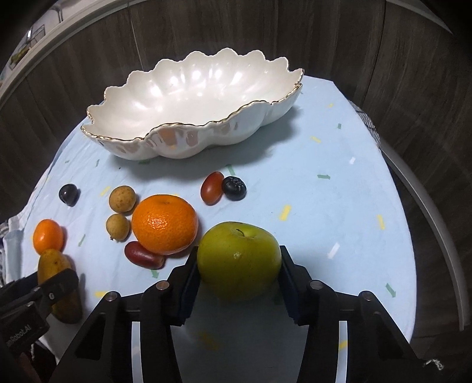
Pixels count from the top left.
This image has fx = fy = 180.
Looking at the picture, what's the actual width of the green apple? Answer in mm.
I'd estimate 46 mm.
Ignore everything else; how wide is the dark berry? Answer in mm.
I'd say 20 mm.
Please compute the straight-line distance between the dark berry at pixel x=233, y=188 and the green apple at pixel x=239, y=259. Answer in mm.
Close to 72 mm.
